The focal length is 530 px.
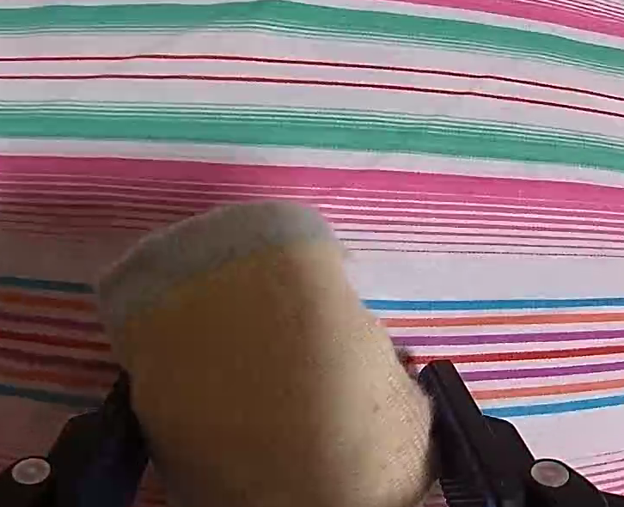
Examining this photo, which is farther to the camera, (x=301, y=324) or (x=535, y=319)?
(x=535, y=319)

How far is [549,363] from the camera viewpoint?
13.8 cm

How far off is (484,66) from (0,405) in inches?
7.26

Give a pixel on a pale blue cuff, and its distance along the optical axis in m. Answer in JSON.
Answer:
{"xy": [228, 244], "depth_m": 0.104}

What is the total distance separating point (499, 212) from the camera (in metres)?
0.152

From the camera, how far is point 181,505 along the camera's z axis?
9.3cm

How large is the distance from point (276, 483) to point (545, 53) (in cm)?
17.0

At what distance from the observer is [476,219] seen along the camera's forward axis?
151 mm

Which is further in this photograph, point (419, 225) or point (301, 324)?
point (419, 225)

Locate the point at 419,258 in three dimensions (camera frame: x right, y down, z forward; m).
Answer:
(0.030, 0.001, 0.146)

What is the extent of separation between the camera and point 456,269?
14.5cm

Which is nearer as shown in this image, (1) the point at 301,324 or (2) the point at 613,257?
(1) the point at 301,324

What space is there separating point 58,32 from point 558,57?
18.3cm

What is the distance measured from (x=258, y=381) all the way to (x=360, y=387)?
1.9 centimetres

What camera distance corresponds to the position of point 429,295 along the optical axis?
0.142 metres

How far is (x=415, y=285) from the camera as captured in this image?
143mm

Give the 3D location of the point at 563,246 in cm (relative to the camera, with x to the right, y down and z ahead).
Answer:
(7.7, -0.2, 15.0)

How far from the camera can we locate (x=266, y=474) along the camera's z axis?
8.7cm
